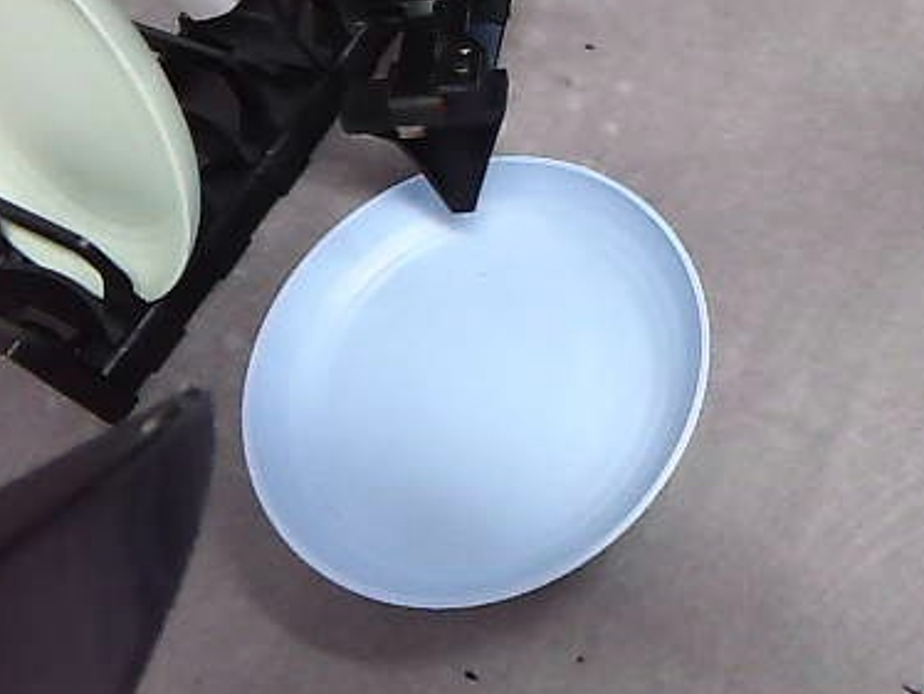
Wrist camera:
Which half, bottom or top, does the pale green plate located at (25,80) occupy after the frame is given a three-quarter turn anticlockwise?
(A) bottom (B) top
(B) top
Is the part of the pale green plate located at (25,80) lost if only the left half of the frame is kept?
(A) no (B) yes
(A) no
